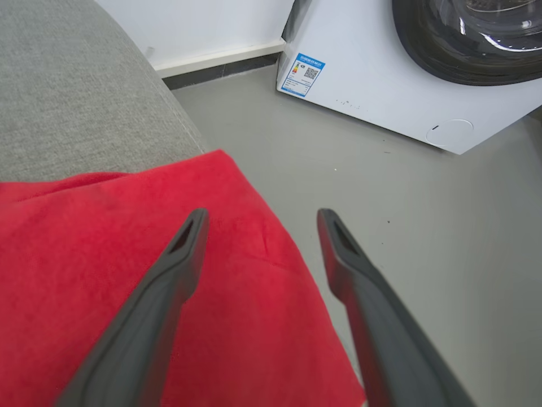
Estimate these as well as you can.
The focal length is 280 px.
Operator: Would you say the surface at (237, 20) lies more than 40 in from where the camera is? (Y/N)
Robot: N
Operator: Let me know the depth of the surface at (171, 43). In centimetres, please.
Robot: About 55.3 cm from the camera.
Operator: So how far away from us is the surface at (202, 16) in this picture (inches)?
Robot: It's 21.3 in away.
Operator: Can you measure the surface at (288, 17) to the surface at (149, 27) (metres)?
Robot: It comes to 0.378 m.
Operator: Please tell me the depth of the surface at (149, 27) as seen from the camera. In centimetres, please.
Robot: 49.3 cm.
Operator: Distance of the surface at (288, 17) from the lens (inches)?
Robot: 27.8 in, roughly.
